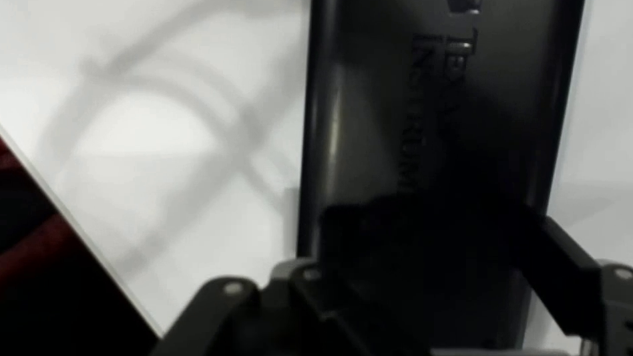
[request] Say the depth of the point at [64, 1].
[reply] I'd estimate 17.0cm.
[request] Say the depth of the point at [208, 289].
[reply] I'd estimate 11.5cm.
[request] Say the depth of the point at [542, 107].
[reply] I'd estimate 14.8cm.
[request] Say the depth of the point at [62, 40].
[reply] I'd estimate 17.3cm.
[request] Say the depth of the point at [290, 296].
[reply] I'd estimate 12.0cm.
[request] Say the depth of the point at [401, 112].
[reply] I'd estimate 15.0cm.
